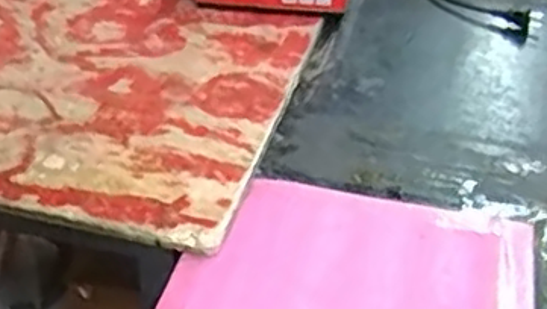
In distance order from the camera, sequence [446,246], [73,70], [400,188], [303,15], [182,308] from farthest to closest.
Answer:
[303,15] → [73,70] → [400,188] → [446,246] → [182,308]

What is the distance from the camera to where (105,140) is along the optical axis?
0.854 m

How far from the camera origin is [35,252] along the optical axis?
1.126m

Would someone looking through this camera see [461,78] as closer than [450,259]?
No

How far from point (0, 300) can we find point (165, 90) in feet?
1.431

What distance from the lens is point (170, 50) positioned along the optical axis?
1.022m

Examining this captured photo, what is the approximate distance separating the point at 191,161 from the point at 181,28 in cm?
29.6

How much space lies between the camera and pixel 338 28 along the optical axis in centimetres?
107.5

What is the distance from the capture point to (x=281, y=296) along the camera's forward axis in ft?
2.259

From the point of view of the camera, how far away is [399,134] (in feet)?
2.950

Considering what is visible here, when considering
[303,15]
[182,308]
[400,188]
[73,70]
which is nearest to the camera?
[182,308]

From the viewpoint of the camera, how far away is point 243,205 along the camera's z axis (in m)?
0.788

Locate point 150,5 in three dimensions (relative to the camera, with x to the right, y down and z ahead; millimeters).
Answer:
(-168, -205, 1142)

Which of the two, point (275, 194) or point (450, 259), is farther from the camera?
point (275, 194)

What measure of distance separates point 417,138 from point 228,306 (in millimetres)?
315

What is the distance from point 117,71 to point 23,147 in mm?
171

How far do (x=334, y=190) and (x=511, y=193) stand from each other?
16.3 centimetres

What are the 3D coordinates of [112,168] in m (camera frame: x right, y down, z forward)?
(-0.155, 0.014, 0.809)

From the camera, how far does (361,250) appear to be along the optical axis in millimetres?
738

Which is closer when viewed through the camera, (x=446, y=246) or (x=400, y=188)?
(x=446, y=246)

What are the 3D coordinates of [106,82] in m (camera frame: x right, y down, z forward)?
(-0.191, -0.082, 0.954)

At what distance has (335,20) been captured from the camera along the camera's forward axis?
1096mm

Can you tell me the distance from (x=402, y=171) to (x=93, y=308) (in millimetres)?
434
